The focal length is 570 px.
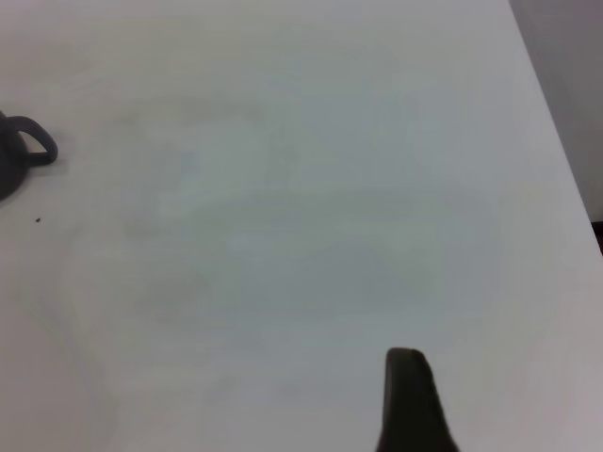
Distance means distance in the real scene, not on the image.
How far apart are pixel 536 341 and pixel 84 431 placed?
37.4 cm

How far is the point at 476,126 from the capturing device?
1.958 ft

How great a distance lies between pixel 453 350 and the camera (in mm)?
481

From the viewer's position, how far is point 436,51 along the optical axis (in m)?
0.650

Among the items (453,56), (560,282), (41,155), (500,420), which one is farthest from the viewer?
(453,56)

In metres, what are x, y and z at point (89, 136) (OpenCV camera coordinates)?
(-0.213, -0.098, 0.596)

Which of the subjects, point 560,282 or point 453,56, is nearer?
point 560,282

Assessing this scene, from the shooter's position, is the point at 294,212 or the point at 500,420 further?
the point at 294,212

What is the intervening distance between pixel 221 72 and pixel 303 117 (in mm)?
110

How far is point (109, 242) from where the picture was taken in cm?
53.5

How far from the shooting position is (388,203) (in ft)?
1.811

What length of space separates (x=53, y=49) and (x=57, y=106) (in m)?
0.087

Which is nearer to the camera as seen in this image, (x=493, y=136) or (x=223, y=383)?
(x=223, y=383)

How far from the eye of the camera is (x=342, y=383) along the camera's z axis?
0.468 meters

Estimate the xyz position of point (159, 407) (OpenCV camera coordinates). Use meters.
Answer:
(-0.109, 0.141, 0.461)

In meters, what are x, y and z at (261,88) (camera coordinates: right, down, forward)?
(-0.038, -0.156, 0.625)

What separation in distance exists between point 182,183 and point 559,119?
2.020 ft

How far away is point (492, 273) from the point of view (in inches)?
20.31

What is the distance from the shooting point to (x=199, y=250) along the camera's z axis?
53.0cm

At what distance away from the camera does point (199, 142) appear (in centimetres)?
59.0

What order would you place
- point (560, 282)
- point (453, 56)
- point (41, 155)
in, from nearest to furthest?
point (560, 282) < point (41, 155) < point (453, 56)

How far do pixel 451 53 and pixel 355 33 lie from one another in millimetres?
111

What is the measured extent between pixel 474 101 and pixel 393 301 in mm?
252
